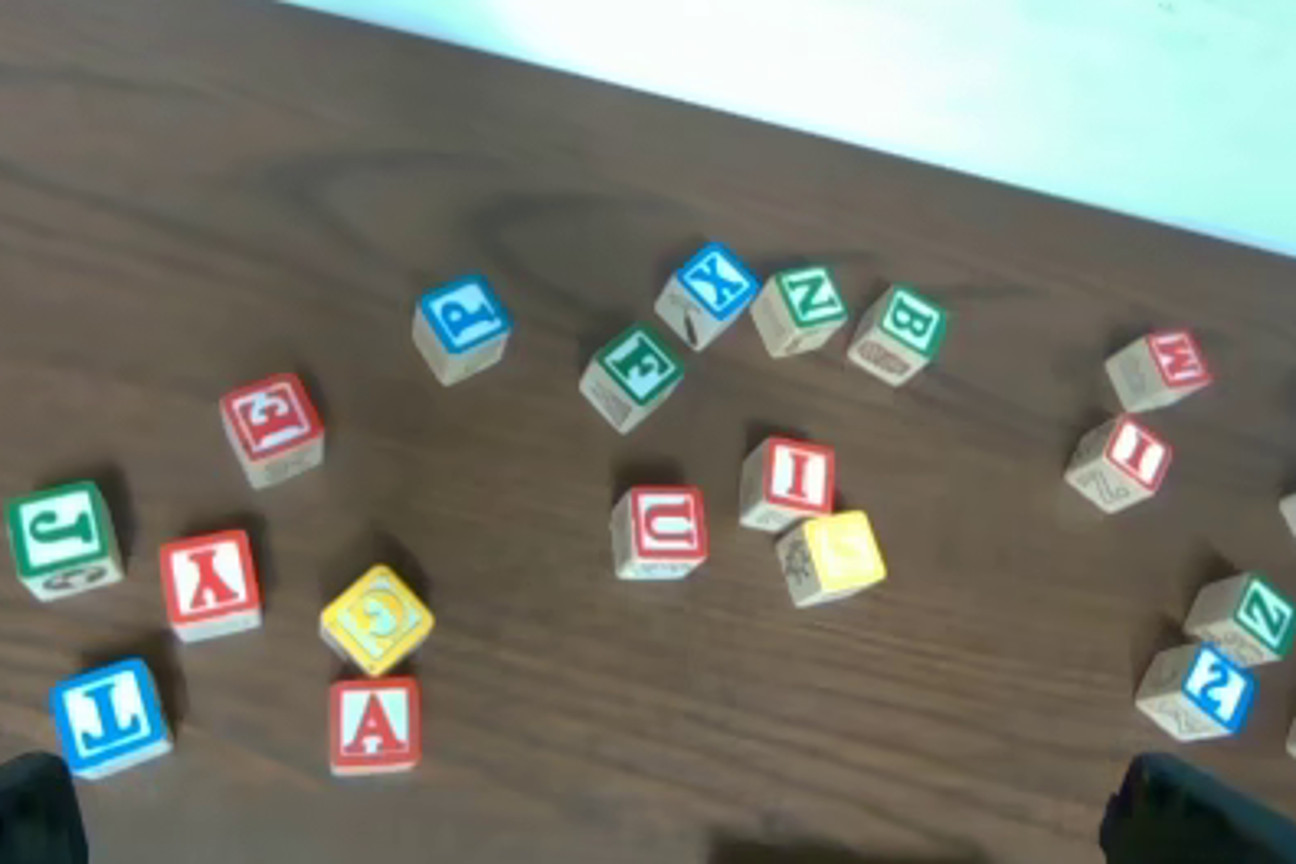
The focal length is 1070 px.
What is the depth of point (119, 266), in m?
0.44
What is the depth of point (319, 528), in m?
0.42
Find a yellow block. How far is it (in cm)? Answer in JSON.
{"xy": [378, 620], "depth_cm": 38.3}
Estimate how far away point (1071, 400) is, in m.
0.53
